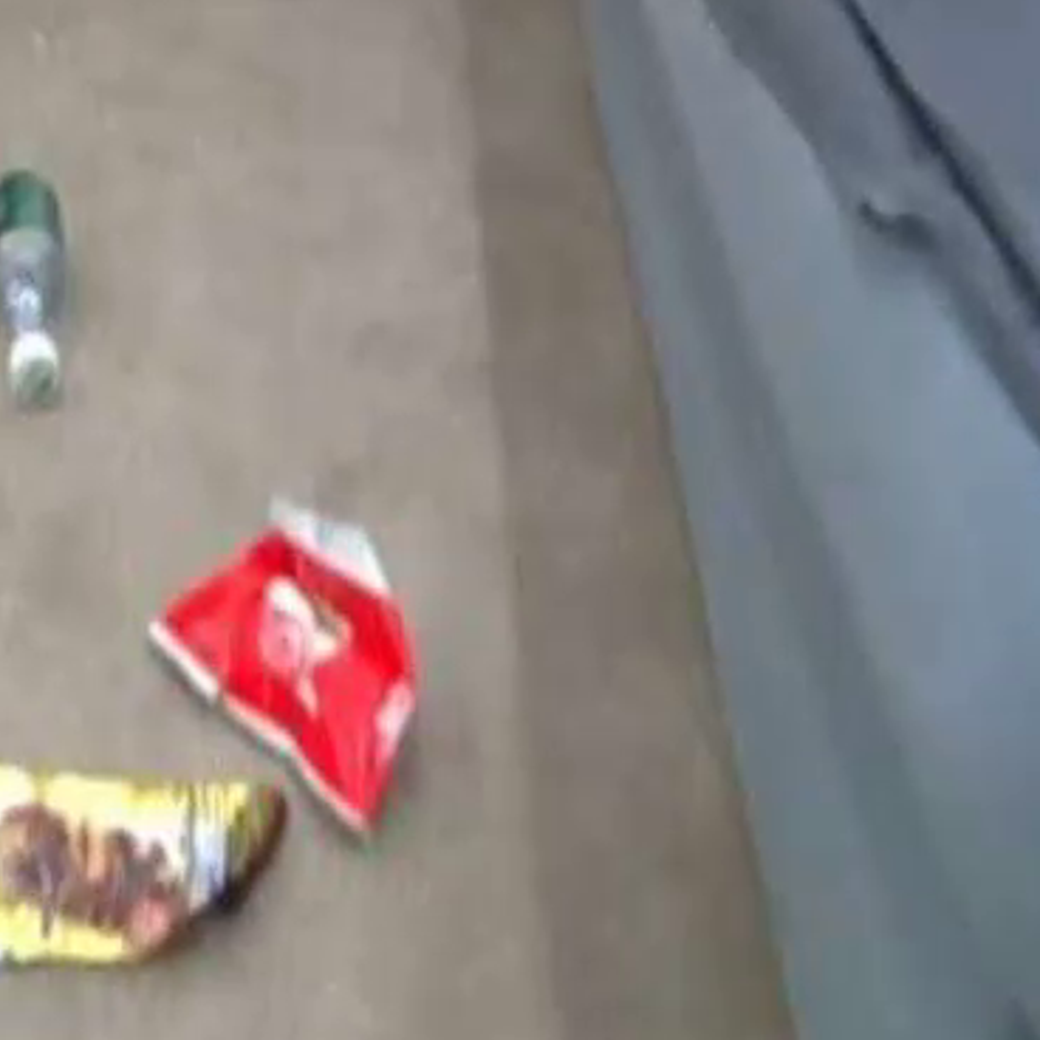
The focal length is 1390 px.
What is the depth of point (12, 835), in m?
0.657
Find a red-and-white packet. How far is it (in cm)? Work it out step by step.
Pixel: (295, 642)
Edges: (230, 562), (402, 734)
Size in pixels = √((402 − 230)² + (734 − 562)²) = 243 px
Physical size ≈ 13.2 cm
Distance from the camera = focal length × physical size ÷ size in pixels = 1390 × 13.2 ÷ 243 = 75.5 cm
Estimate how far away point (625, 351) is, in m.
1.030
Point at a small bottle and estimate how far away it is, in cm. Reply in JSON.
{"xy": [21, 219], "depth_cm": 97.6}
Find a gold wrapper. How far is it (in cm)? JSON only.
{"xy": [1, 860], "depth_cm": 64.9}
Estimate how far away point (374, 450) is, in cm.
92.4
